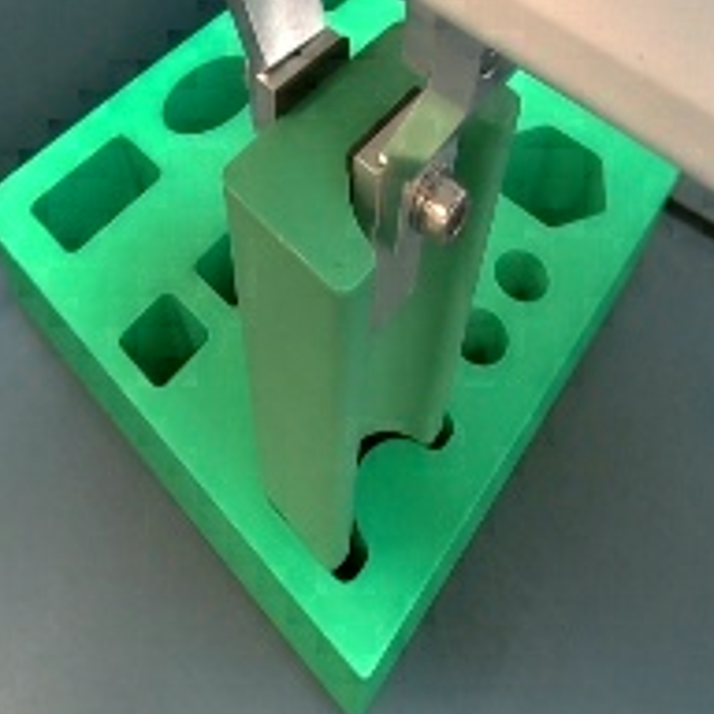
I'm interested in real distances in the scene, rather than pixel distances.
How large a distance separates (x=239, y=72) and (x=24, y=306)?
0.145m

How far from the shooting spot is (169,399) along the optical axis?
20.7 cm

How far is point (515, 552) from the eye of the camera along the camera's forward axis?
0.242 meters

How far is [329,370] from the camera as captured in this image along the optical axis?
119 mm

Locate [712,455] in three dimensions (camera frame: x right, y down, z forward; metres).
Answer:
(0.157, 0.033, 0.270)

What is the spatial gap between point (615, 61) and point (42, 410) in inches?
10.28

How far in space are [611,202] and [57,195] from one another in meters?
0.251

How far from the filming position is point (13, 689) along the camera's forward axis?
202mm

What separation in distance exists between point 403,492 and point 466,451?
0.085 feet

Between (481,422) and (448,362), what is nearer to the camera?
(448,362)

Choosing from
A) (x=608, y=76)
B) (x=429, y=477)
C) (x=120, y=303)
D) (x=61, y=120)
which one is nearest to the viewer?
(x=608, y=76)

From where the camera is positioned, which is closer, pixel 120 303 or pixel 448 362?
pixel 448 362

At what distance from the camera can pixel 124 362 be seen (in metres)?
0.214

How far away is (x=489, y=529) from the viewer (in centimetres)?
24.6

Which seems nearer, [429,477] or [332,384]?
[332,384]

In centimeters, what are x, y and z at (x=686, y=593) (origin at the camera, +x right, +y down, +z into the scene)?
(13.1, 7.1, 24.0)

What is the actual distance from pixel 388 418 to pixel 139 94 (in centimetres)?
19.2

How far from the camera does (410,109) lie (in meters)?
0.116

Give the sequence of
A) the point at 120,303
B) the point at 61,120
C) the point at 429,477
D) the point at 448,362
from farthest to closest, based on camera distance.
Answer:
1. the point at 61,120
2. the point at 120,303
3. the point at 429,477
4. the point at 448,362

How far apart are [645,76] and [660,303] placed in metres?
0.271

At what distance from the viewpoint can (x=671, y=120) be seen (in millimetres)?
69

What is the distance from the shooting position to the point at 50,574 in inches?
8.77

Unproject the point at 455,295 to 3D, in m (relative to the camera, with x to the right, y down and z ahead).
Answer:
(0.026, -0.012, 0.159)
